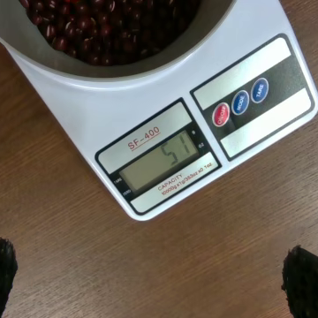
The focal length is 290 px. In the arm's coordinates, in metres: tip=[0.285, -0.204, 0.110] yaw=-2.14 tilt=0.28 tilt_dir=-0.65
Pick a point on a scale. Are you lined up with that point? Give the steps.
Scale: at (261, 123)
Spot straight below the gripper: (150, 182)
Error right in the image ≈ 0.074 m
Error up in the image ≈ 0.040 m
Image right, in the arm's axes = (cos(yaw), sin(yaw)) = (cos(-2.14), sin(-2.14)) = (-0.539, -0.842)
Image up, in the arm's axes = (-sin(yaw), cos(yaw)) = (0.842, -0.539)
Move = error right × image right + error up × image up = 0.074 × (-0.539, -0.842) + 0.040 × (0.842, -0.539) = (-0.006, -0.084) m
Goal = tip + move = (0.285, -0.204) + (-0.006, -0.084) = (0.279, -0.288) m
Length of the move = √((-0.006)² + (-0.084)²) = 0.084 m
Lined up (within 0.02 m)? 0.084 ≥ 0.02, so no
